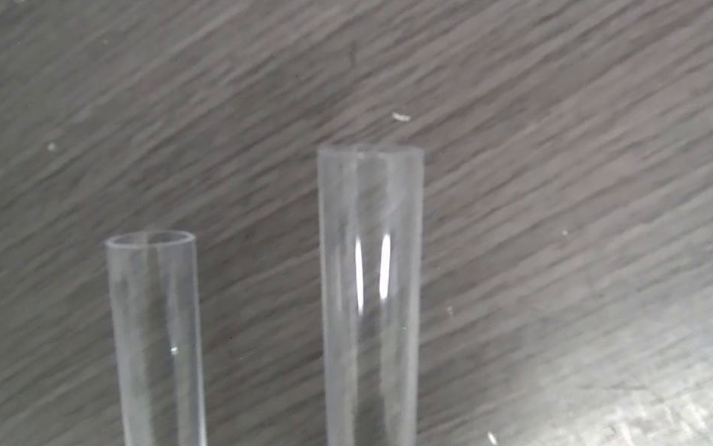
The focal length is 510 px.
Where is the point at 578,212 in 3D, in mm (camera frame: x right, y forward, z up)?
(41, 95, 2)

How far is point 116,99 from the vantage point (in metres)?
0.100

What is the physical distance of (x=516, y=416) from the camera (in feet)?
0.330

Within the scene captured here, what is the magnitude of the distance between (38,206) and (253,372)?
5.4 centimetres

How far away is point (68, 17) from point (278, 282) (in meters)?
0.062

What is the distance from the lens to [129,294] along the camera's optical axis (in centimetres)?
10.4

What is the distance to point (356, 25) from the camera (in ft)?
0.311

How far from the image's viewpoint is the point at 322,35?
96 millimetres

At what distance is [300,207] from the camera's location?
3.92 inches

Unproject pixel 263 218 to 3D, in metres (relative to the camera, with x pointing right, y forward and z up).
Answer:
(-0.018, 0.100, 0.001)

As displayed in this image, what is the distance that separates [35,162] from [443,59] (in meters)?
0.083

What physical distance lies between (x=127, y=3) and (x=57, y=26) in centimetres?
1.5

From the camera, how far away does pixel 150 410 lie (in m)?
0.106

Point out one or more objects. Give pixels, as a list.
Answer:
- clear tube (370, 322)

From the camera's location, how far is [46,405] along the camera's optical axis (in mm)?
109
